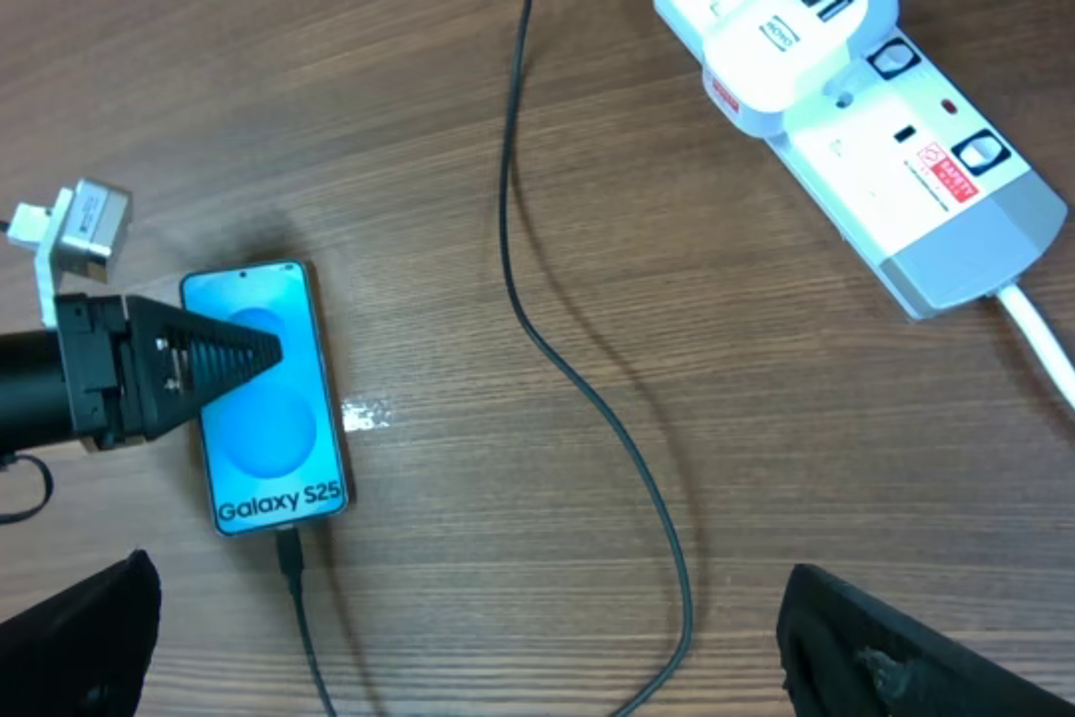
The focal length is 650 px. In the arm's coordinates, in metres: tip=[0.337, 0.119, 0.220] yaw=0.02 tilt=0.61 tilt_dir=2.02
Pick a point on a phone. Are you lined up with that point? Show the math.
Phone: pixel (269, 429)
Spot straight below the gripper: (604, 483)
Gap right in the picture ≈ -0.176 m
Gap up in the picture ≈ 0.026 m
Picture right, in the arm's axes = (cos(yaw), sin(yaw)) = (cos(0.02), sin(0.02)) = (1.000, 0.020)
Picture up, in the arm's axes = (-sin(yaw), cos(yaw)) = (-0.020, 1.000)
Move = gap right · picture right + gap up · picture up = -0.176 · (1.000, 0.020) + 0.026 · (-0.020, 1.000) = (-0.177, 0.022) m
Target = tip + move = (0.337, 0.119) + (-0.177, 0.022) = (0.160, 0.141) m
Distance to move = √((-0.177)² + 0.022²) = 0.178 m
Lined up (within 0.02 m)? 0.178 ≥ 0.02, so no
